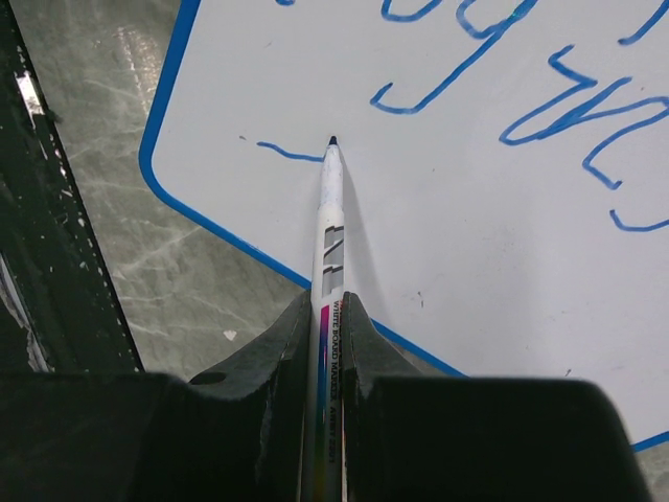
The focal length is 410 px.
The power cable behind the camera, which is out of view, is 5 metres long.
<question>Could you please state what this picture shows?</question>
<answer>The picture shows a dark gripper holding a marker with its tip against a white board that bears handwritten strokes.</answer>
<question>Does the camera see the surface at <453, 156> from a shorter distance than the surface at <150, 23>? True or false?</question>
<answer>true</answer>
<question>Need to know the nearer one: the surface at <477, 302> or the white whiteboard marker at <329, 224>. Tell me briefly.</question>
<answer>The white whiteboard marker at <329, 224>, by the look of it.</answer>
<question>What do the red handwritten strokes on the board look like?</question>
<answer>The handwritten strokes are blue rather than red, and they are loose and curving.</answer>
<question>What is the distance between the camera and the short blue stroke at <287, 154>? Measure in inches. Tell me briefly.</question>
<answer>It's roughly 6.3 in from the lens.</answer>
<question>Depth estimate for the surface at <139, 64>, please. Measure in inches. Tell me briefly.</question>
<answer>Close to 11.6 in.</answer>
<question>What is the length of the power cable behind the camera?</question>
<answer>The power cable is 5 metres long.</answer>
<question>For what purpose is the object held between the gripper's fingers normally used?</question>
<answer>It is normally used for writing or drawing on a surface.</answer>
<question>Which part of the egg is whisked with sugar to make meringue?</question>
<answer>The egg white.</answer>
